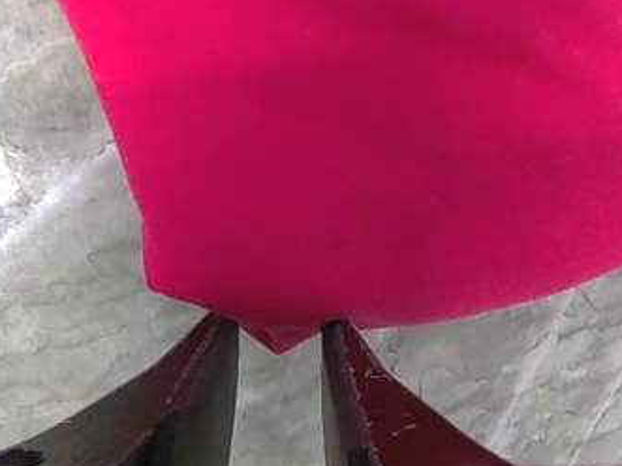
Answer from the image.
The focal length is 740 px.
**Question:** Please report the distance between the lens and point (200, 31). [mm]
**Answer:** 122

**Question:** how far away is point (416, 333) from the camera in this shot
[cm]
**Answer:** 17.7

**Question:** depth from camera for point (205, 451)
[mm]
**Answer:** 116

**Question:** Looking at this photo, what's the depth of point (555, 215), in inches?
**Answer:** 5.4

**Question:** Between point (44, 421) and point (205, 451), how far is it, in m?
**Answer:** 0.065

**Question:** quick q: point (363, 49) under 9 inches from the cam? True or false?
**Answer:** True

